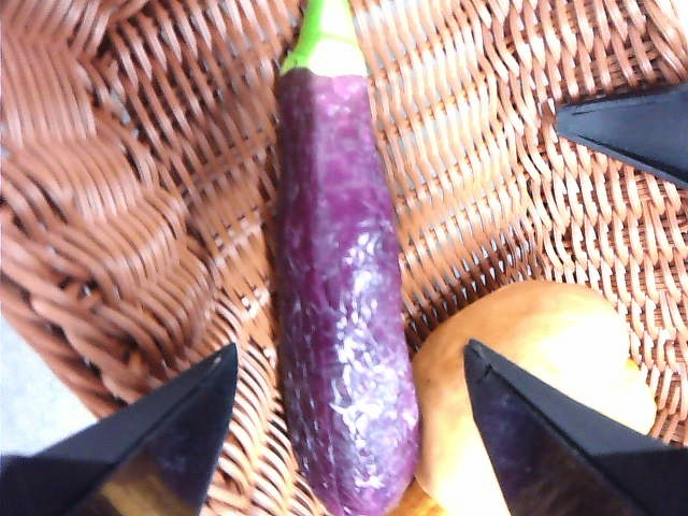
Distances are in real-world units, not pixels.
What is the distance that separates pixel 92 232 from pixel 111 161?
0.03 m

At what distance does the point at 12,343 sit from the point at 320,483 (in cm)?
13.6

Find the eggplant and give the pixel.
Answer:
(344, 312)

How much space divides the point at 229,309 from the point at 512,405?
114 millimetres

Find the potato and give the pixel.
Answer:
(538, 328)

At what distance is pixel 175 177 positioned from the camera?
6.64 inches

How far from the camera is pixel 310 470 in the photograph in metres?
0.18

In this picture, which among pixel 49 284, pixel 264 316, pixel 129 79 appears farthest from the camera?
pixel 264 316

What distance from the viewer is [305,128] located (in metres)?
0.17

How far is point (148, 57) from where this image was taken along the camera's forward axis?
15.6 centimetres

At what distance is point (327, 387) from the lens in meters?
0.17

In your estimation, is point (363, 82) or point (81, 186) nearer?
point (81, 186)

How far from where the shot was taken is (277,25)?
0.541 ft

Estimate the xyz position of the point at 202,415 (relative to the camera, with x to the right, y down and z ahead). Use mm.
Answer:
(-29, 30, 95)

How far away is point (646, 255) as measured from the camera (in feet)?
0.61

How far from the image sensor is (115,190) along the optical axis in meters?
0.15

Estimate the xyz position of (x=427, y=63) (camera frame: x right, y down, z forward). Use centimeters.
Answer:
(2.6, -6.8, 17.0)

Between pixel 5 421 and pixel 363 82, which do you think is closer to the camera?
pixel 363 82
